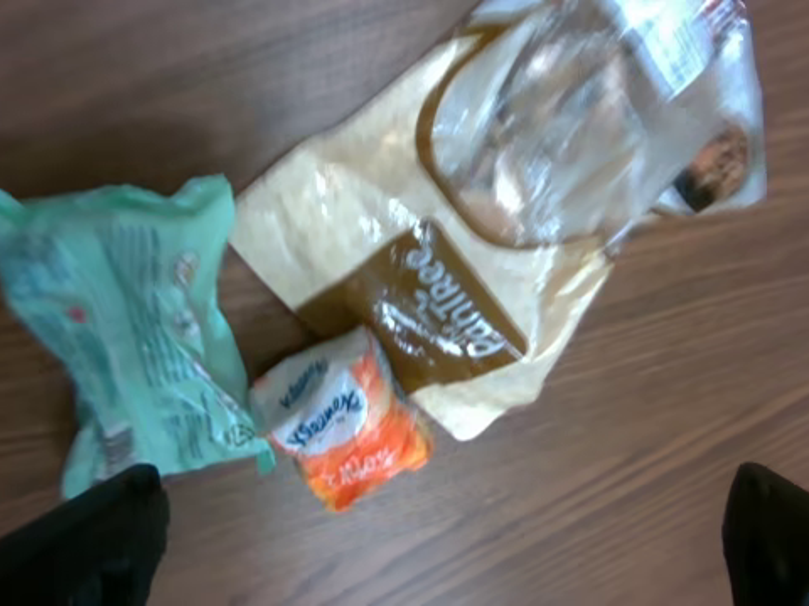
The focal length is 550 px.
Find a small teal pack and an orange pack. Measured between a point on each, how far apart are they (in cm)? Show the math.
Small teal pack: at (103, 253), depth: about 16.9 cm
Orange pack: at (339, 421), depth: about 20.1 cm
Offset across the image: about 9.1 cm
Depth offset = 20.1 - 16.9 = 3.2 cm
Total distance = sqrt(offset across the image^2 + depth offset^2) = sqrt(9.1^2 + 3.2^2) = 9.6 cm
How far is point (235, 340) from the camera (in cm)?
22.2
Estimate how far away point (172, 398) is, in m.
0.196
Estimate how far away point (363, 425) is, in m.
0.205
